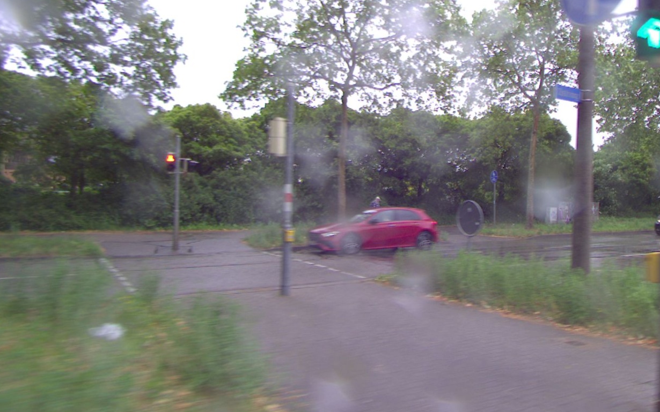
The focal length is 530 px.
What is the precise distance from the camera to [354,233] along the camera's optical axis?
16.1m

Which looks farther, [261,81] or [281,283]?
[261,81]

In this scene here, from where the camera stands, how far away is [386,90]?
68.6 ft

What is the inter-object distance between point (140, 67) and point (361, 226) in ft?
29.9

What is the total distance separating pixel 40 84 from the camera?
21.1 meters

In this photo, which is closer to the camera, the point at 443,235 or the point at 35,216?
the point at 443,235

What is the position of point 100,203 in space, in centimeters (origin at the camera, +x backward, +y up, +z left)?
(-2284, 13, 924)

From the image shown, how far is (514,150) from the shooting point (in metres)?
31.7

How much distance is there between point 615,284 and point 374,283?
4.37 metres

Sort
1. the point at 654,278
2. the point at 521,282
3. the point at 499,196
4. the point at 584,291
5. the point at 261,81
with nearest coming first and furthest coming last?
the point at 654,278 < the point at 584,291 < the point at 521,282 < the point at 261,81 < the point at 499,196

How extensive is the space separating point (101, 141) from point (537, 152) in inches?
878

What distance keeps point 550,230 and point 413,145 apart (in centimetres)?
896

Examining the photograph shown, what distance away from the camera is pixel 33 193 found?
2512cm

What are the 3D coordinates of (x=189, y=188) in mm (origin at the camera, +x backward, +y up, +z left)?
(-24249, 741, 6133)

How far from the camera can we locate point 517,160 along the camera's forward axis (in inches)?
1252

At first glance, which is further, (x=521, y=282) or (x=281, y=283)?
(x=281, y=283)

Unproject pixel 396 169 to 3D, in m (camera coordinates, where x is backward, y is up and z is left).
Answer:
(-29.77, 2.00, -3.82)

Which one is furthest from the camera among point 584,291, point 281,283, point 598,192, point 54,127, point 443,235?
point 598,192

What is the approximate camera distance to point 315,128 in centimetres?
2282

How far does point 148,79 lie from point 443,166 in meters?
15.5

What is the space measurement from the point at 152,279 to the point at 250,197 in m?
17.3

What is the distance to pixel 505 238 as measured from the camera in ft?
76.3

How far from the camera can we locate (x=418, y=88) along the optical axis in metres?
21.6
